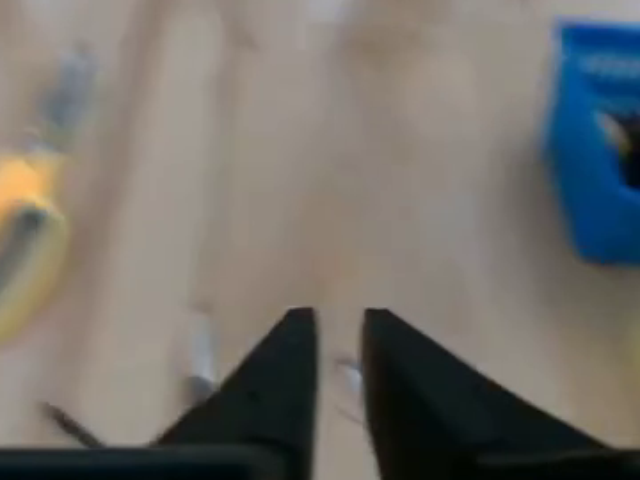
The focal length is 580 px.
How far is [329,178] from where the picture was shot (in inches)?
11.06

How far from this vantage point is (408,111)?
314 millimetres

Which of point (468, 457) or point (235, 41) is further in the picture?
point (235, 41)

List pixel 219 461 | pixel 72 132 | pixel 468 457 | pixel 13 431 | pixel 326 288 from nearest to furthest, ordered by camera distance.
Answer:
pixel 219 461 < pixel 468 457 < pixel 13 431 < pixel 326 288 < pixel 72 132

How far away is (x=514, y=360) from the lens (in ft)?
0.768

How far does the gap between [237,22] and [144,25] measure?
0.184 feet

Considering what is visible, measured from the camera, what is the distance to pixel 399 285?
0.817ft

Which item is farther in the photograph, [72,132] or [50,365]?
[72,132]

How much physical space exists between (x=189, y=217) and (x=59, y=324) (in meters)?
0.072

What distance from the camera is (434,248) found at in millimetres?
263

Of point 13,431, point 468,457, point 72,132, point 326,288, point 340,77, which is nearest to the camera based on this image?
point 468,457

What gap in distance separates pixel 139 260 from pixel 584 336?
188 millimetres

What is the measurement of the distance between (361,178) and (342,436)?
0.125 meters

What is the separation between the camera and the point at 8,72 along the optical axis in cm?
30.7

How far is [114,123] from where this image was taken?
29.0 cm

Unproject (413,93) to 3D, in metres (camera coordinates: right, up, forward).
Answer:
(0.051, 0.082, 0.324)

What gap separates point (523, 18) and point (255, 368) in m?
0.366

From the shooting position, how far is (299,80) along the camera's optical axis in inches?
12.68

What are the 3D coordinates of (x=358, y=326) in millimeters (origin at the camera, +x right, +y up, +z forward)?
(15, -35, 236)

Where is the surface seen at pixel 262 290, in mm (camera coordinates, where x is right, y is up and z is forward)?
(-25, -21, 241)

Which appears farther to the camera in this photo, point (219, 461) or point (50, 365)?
point (50, 365)

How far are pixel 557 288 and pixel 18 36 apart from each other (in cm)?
32.1

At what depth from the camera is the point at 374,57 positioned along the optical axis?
339 millimetres
